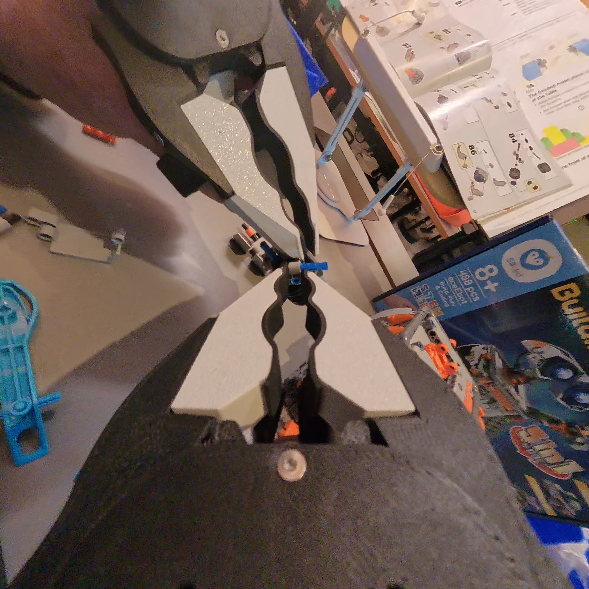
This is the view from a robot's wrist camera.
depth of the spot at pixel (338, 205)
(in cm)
~46.4 cm.
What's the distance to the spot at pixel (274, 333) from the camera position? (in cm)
~10.7 cm.
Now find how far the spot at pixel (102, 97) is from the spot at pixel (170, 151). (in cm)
~5.4 cm.
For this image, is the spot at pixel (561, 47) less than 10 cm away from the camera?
No.
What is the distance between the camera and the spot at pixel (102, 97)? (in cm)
~12.3 cm.
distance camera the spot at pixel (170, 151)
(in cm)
~11.1 cm.
